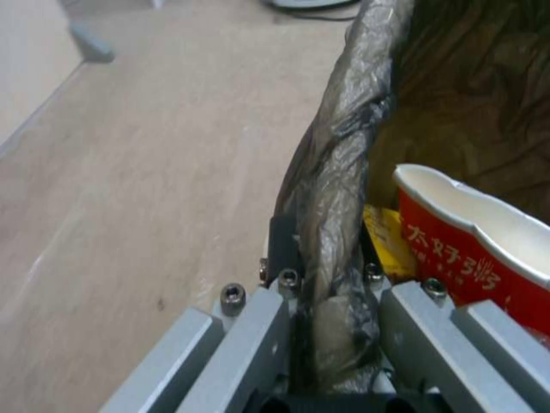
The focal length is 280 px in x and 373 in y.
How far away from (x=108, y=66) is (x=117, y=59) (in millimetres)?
44

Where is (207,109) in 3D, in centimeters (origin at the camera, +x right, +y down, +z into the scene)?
(-20.7, -23.3, 87.0)

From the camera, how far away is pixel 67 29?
1.13 m

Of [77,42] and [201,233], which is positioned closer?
[201,233]

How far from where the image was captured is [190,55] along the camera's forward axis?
107.6 centimetres

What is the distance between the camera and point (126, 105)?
0.95m

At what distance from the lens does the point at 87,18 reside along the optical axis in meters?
1.45

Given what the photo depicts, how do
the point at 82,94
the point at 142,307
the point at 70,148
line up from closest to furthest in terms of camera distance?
the point at 142,307 → the point at 70,148 → the point at 82,94

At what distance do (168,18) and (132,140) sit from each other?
2.264 feet

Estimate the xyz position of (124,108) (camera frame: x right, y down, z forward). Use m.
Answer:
(-0.511, -0.258, 0.946)

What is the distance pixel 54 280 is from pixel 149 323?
270mm

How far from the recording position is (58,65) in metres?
1.08

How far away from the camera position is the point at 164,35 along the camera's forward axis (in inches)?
47.55

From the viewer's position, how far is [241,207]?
2.119ft

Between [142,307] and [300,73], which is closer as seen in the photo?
[142,307]

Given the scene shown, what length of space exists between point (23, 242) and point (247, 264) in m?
0.58

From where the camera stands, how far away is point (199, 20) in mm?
1234

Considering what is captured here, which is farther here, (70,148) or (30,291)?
(70,148)

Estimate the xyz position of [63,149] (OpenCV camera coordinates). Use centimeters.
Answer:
(-66.4, -14.1, 87.3)

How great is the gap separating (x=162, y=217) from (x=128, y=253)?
0.311 ft

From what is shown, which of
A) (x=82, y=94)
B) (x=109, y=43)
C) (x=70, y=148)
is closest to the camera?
(x=70, y=148)

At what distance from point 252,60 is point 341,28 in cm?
33.6

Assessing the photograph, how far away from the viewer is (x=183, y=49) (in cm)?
110.8
